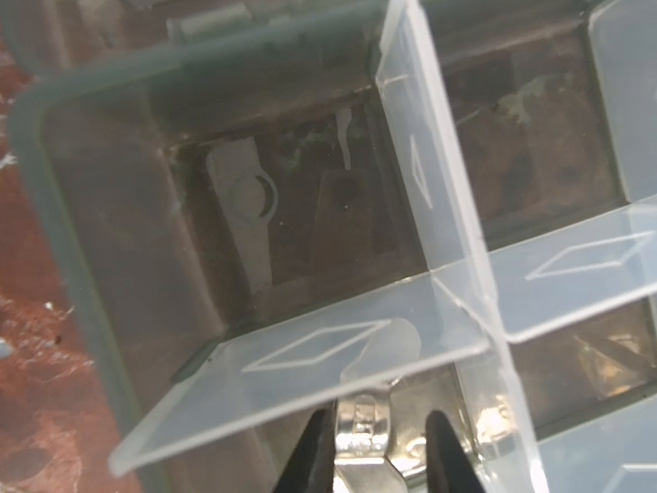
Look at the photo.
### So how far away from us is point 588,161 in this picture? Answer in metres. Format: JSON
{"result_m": 0.115}

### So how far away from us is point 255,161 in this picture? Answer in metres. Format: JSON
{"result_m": 0.121}

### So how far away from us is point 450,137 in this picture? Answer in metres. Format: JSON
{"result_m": 0.063}

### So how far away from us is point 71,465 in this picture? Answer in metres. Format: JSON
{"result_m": 0.140}

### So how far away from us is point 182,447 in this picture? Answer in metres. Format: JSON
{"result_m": 0.073}

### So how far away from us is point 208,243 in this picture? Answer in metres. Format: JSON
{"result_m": 0.125}

